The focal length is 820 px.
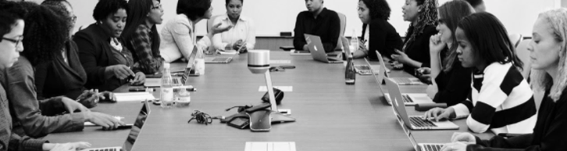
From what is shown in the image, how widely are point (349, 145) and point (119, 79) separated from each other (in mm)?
2277

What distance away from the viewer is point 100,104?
3.73 meters

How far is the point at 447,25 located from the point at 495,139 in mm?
1421

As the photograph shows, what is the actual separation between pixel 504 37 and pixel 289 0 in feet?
18.3

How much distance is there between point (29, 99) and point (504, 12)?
6.60m

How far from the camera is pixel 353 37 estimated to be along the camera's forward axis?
7.33 metres

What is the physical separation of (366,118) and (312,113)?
0.82 feet

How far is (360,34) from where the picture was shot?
28.4 feet

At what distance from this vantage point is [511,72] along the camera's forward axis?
3133mm

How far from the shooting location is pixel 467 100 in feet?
10.9

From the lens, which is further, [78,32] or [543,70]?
[78,32]

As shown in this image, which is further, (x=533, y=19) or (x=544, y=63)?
(x=533, y=19)

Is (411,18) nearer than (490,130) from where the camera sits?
No

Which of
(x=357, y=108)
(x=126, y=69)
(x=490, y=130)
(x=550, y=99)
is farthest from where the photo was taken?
(x=126, y=69)

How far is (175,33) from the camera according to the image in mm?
6329

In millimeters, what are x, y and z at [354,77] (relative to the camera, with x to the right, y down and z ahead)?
(395, 13, 4519)

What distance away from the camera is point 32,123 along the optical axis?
2853 mm

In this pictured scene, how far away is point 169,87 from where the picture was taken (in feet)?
11.9

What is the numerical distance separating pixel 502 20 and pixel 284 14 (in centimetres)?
229

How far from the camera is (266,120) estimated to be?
2995 mm

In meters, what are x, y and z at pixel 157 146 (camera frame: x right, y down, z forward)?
(-0.42, 0.24, 2.71)

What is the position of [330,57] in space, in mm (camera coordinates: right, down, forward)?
(364, -139, 6307)

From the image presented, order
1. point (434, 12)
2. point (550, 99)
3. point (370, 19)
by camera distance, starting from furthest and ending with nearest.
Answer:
point (370, 19) > point (434, 12) > point (550, 99)
